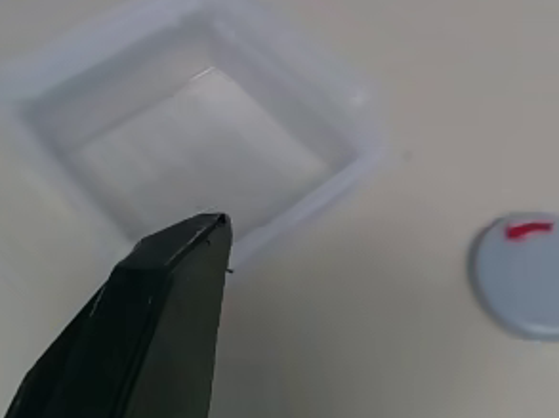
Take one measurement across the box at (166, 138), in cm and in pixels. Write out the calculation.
Actual size ≈ 10.9 cm
Endpoints: (93, 206), (287, 27)
Size in pixels = √((287 - 93)² + (206 - 27)²) = 264 px
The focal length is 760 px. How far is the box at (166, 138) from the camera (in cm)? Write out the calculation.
Depth = focal length × actual size / size in pixels = 760 × 10.9 / 264 = 31.4 cm
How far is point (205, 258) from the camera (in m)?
0.112
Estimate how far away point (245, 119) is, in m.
0.319
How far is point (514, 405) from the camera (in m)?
0.253
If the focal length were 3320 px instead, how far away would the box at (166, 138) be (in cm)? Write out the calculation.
Depth = focal length × actual size / size in pixels = 3320 × 10.9 / 264 = 137.1 cm
